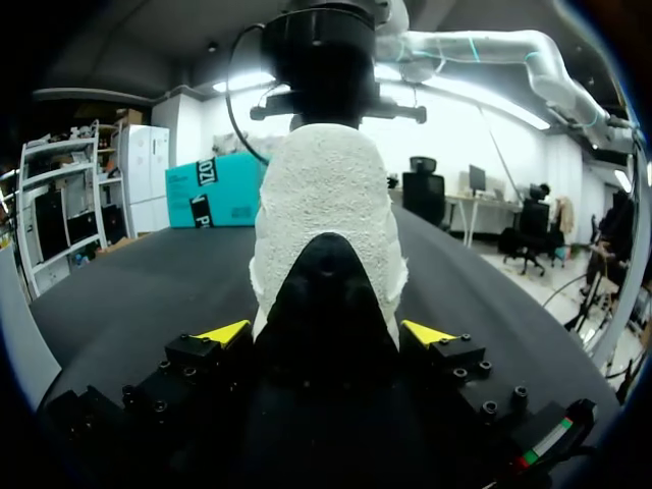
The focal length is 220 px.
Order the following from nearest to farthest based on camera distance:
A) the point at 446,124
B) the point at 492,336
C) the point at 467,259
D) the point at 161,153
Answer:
the point at 492,336
the point at 467,259
the point at 161,153
the point at 446,124

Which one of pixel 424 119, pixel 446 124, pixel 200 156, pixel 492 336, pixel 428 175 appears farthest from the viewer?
pixel 200 156

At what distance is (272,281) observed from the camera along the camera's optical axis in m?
0.076

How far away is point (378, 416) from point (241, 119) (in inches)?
151.97

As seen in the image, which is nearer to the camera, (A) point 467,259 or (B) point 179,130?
(A) point 467,259

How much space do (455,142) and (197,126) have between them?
4.314m

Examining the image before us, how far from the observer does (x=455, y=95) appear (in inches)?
93.43

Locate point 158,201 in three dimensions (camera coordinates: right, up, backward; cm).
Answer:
(-243.8, 71.0, -235.9)

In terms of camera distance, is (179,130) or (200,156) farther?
(200,156)

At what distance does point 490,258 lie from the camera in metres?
2.253

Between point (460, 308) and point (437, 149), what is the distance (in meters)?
3.422

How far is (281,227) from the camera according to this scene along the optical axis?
7.5cm

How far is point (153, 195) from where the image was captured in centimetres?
225.8

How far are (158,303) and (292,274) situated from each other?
175 mm

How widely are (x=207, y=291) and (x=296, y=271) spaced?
158 mm

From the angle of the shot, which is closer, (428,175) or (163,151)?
(428,175)

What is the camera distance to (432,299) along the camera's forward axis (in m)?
0.170

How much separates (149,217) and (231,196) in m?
2.968

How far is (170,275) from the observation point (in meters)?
0.208

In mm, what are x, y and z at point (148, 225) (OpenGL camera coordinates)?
(-2522, 347, -2256)

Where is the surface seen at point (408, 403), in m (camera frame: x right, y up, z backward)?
(0.033, -0.062, -0.067)

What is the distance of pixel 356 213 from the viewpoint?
7.3 centimetres

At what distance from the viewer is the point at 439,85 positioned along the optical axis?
225.0cm
